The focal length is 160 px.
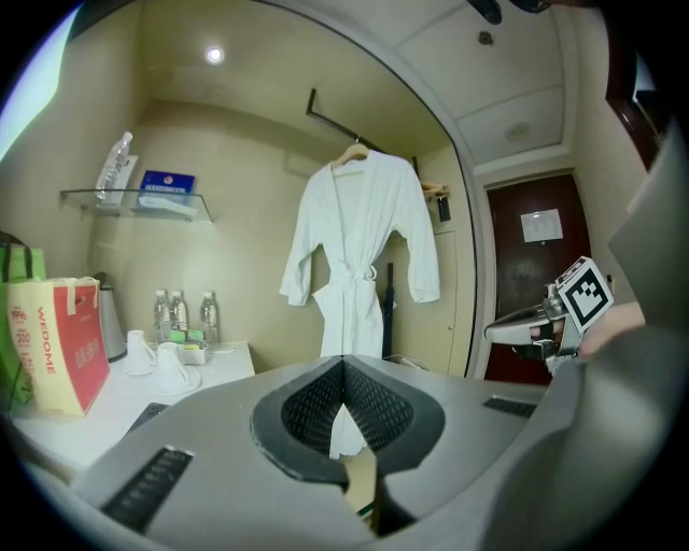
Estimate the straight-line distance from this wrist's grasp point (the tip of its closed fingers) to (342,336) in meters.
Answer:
0.477

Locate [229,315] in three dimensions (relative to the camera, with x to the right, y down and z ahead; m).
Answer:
(-0.455, 0.172, 0.559)

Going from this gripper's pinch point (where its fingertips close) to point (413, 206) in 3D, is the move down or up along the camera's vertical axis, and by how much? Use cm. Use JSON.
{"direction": "up", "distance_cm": 30.7}

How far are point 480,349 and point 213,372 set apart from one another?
1.542 m

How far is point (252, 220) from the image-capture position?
62.3 centimetres

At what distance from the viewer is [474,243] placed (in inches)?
28.28

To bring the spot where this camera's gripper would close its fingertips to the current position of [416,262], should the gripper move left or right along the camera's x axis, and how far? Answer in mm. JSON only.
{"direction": "right", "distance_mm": 234}

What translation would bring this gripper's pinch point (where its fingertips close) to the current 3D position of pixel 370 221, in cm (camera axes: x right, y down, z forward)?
(9.4, -25.1, 48.8)

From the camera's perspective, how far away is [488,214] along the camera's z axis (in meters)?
1.037

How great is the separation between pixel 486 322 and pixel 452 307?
548 mm

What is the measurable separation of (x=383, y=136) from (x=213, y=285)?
1177 mm

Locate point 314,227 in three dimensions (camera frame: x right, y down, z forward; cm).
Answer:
(-13.0, -20.3, 70.3)

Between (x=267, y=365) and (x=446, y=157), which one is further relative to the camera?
(x=446, y=157)

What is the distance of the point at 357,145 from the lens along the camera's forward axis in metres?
0.623

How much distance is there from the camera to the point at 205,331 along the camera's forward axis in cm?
47.4

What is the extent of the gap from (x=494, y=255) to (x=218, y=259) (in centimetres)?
174.5

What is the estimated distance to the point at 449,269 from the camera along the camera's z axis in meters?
0.812

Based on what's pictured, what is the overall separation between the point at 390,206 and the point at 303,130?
72.8 centimetres

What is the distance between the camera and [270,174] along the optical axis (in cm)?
66.7

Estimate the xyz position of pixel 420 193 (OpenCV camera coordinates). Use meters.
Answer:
(0.290, -0.304, 0.549)

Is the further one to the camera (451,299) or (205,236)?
(451,299)

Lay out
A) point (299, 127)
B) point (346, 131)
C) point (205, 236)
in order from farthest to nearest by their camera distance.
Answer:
point (299, 127) → point (346, 131) → point (205, 236)

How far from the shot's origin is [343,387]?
0.309 ft

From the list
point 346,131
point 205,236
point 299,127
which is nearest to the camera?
point 205,236

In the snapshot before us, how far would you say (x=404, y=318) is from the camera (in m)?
1.023

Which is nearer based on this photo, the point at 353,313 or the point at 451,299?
the point at 353,313

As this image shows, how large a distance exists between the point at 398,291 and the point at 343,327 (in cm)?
64.1
